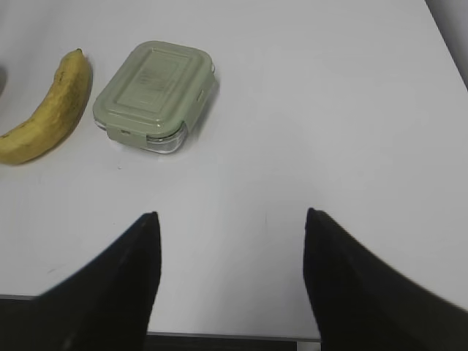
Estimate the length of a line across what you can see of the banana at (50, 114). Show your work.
True size ≈ 16.0 cm
Edges: (12, 164), (89, 66)
Size in pixels = √((89 − 12)² + (164 − 66)²) = 125 px
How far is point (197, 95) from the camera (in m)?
0.403
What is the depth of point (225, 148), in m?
0.426
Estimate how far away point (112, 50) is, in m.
0.526
